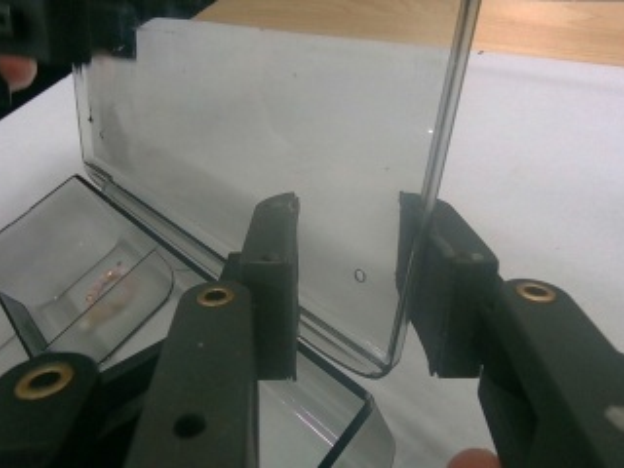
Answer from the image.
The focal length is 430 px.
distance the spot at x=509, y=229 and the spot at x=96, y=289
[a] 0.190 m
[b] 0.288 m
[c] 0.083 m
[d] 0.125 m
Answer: a
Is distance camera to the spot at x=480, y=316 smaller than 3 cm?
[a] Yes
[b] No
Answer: b
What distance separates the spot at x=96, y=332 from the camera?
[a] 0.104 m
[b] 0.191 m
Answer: b
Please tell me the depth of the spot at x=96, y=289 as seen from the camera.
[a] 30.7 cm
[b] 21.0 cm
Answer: b
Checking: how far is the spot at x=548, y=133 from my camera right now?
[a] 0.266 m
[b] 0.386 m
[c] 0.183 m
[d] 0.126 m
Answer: c
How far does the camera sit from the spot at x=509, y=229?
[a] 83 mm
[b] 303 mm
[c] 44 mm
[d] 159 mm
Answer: d
